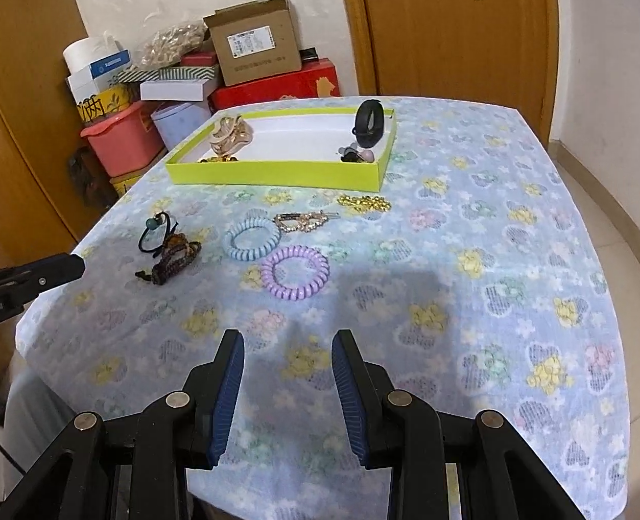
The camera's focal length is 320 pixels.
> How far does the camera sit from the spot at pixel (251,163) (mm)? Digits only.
323
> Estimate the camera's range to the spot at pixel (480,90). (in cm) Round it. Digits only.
98
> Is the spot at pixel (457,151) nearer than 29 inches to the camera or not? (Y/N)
Y.
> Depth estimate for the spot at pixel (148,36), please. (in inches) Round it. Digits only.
31
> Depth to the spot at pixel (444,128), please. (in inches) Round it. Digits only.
15
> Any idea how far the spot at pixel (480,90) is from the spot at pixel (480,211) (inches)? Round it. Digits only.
42
